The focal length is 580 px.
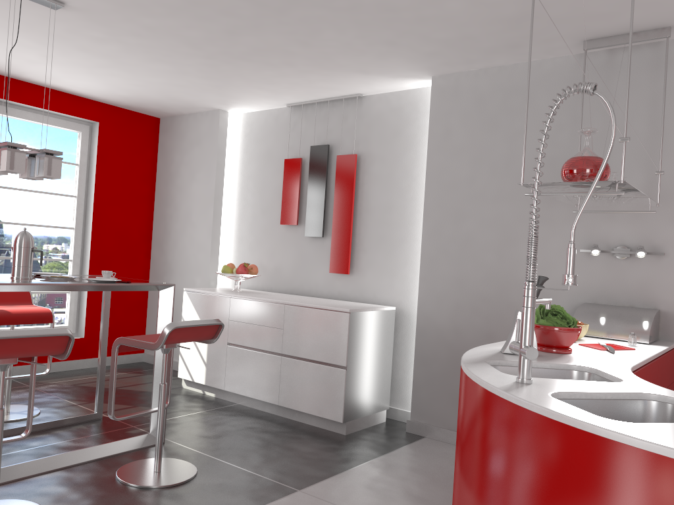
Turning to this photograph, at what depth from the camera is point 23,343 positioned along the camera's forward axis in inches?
93.8

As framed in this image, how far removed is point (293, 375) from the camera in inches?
170

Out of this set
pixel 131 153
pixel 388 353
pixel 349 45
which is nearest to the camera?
pixel 349 45

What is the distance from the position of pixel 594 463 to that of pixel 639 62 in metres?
2.89

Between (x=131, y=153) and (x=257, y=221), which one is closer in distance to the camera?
(x=257, y=221)

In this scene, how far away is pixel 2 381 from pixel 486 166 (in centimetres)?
308

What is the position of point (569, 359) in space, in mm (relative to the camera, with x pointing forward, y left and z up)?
(2353, -935, -431)

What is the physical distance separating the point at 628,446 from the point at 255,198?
4660 millimetres

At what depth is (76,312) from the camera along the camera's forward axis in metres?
5.70

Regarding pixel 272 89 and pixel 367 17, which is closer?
pixel 367 17

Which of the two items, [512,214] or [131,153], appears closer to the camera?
[512,214]

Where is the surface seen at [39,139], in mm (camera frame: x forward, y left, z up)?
(5358, 2734, 1042)

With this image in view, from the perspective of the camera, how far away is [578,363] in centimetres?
225

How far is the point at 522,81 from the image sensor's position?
3853 millimetres

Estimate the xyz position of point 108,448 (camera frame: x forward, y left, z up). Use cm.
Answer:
(340, 133, -115)

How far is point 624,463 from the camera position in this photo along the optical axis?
1.28 meters

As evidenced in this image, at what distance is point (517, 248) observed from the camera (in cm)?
382

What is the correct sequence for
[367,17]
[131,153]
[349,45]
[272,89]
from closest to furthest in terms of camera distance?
[367,17] → [349,45] → [272,89] → [131,153]

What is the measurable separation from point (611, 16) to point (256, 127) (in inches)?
134

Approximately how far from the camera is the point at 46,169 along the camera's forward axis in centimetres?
324

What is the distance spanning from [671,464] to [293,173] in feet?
14.2

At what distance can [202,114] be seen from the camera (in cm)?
581

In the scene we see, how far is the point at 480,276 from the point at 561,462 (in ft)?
8.53
